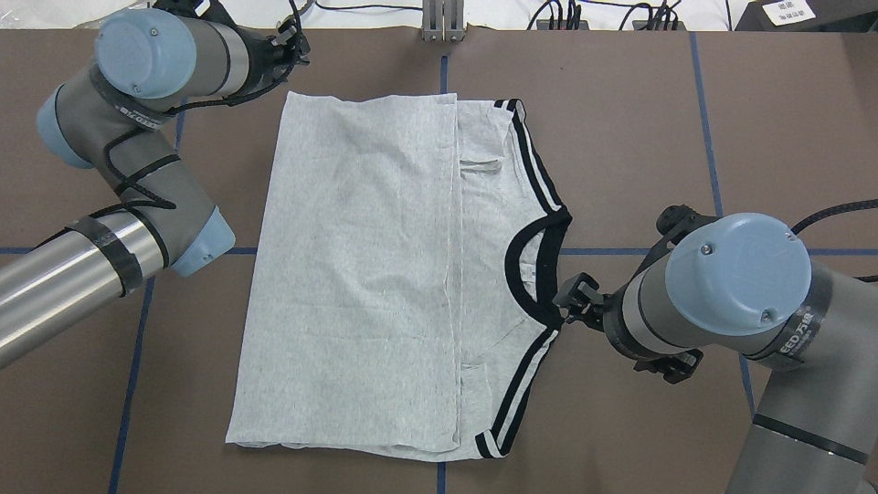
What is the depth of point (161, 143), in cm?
65.4
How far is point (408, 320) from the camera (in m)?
0.854
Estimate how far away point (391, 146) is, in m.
0.937
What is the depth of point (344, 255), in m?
0.887
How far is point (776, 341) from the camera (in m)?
0.421
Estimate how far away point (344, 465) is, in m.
0.793
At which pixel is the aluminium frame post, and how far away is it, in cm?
(441, 20), 99.2 cm
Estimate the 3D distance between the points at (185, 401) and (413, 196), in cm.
41.6
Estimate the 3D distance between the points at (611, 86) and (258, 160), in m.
0.557
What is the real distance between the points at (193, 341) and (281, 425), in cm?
17.9
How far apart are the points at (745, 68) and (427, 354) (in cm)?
69.8
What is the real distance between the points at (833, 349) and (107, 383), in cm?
81.0
